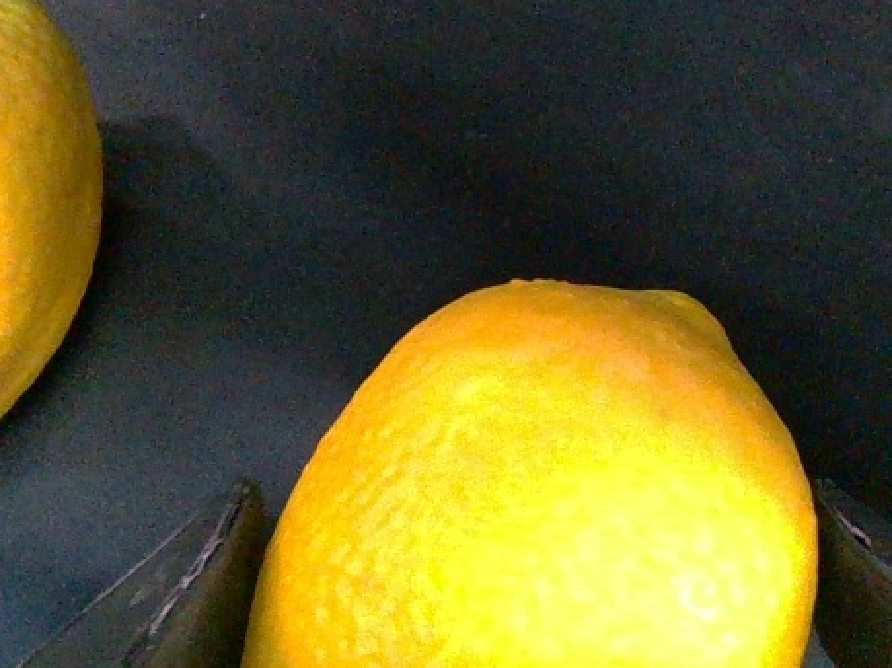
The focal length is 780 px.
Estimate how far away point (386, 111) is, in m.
0.154
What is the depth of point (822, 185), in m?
0.156
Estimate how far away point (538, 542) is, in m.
0.070
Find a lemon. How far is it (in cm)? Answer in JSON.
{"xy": [538, 540], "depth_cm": 7.0}
